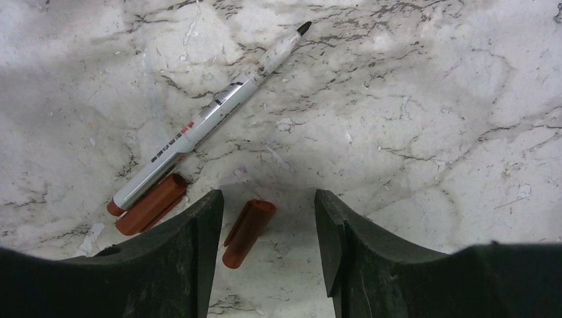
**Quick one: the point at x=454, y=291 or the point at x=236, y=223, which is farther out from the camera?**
Probably the point at x=236, y=223.

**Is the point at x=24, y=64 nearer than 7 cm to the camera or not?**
No

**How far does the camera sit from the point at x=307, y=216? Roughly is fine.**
The depth is 16 cm.

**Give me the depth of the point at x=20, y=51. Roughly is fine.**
I'd say 13 cm.

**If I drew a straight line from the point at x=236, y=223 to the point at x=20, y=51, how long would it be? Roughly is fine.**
That's roughly 13 cm.

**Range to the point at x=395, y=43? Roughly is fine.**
Maybe 13 cm.

